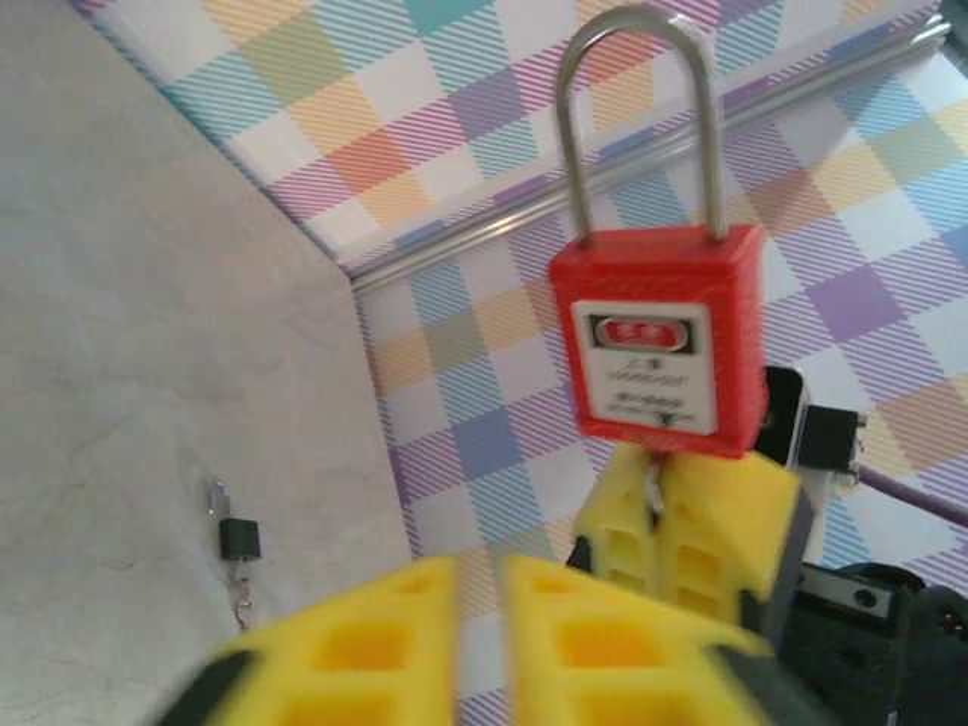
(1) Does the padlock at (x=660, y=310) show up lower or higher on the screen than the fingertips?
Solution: higher
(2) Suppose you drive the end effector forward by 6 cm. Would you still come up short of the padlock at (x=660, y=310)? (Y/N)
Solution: N
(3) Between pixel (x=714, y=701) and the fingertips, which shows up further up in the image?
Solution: the fingertips
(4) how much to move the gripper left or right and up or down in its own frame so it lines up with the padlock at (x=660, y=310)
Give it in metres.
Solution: right 0.034 m / up 0.033 m
